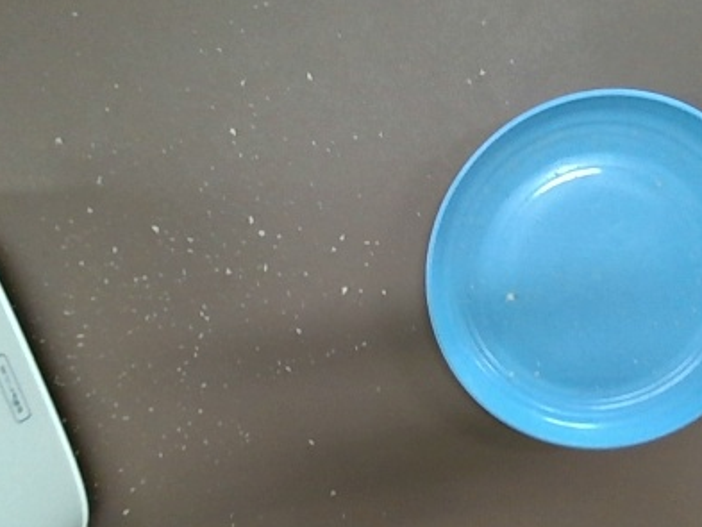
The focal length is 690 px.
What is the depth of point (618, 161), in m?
0.380
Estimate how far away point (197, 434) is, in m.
0.420
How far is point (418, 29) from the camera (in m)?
0.367
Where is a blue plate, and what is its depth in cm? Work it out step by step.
Pixel: (604, 276)
Opposite edges: (605, 90), (605, 447)
Span in pixels = 447 − 90 = 357 px
True span ≈ 19.8 cm
Depth = focal length × true span ÷ span in pixels = 690 × 19.8 ÷ 357 = 38.3 cm
